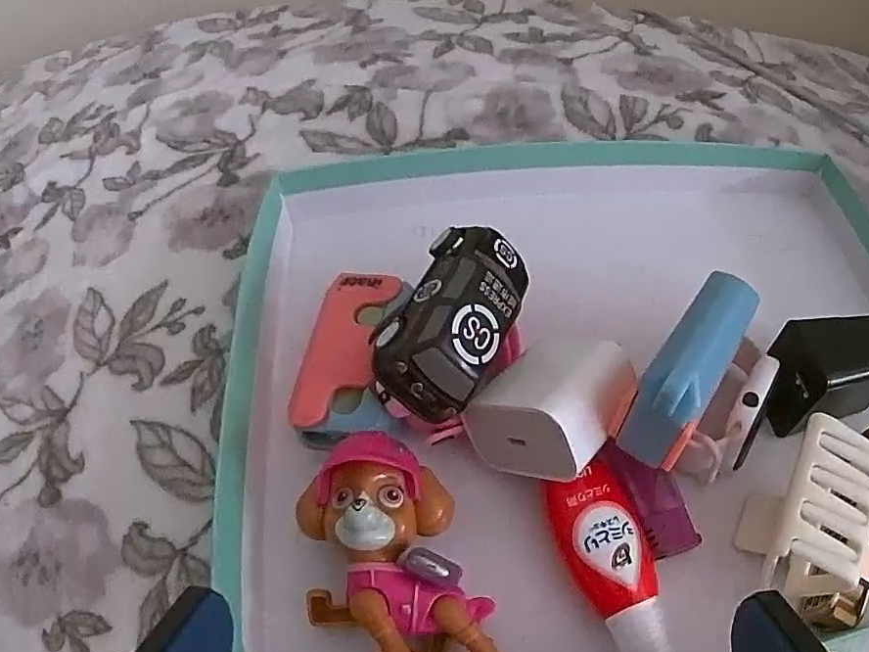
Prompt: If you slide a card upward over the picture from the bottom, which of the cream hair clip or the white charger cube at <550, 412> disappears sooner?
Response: the cream hair clip

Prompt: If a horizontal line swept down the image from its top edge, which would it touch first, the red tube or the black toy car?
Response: the black toy car

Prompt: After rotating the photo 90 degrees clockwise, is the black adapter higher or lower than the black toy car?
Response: lower

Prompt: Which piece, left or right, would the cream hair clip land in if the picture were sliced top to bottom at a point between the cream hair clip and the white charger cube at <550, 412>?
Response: right

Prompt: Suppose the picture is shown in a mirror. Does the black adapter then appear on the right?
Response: no

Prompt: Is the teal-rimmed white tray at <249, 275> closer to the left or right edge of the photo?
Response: left

